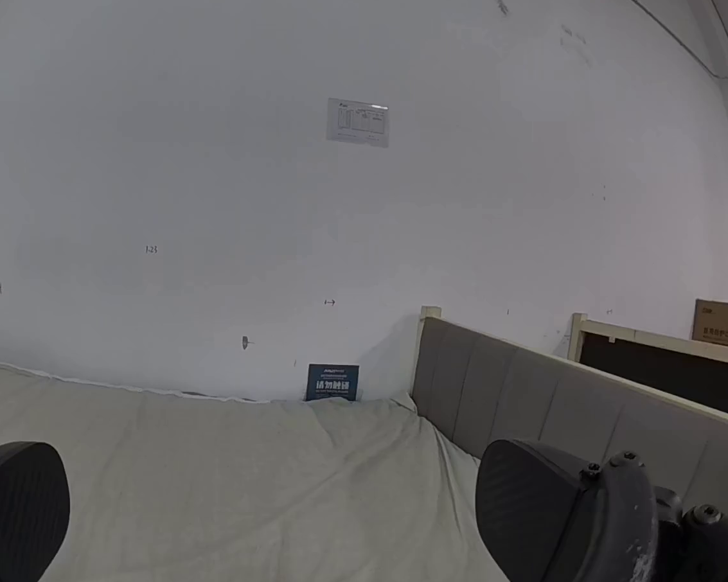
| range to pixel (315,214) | 1193 millimeters |
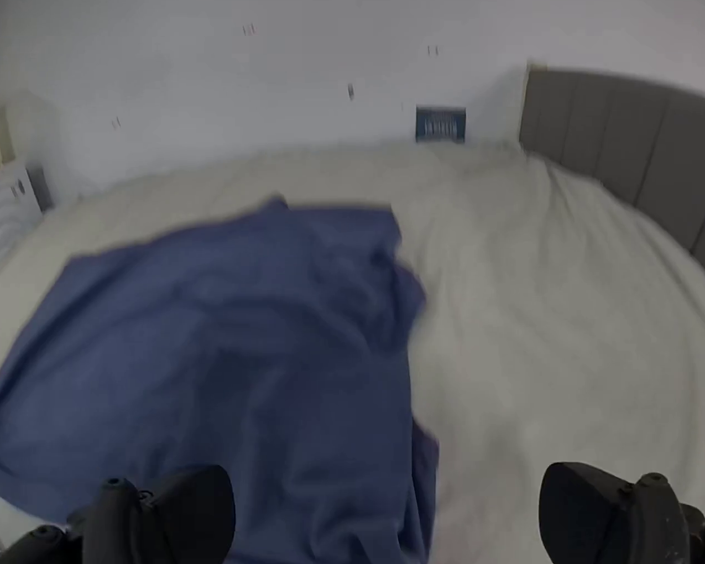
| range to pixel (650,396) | 181 millimeters |
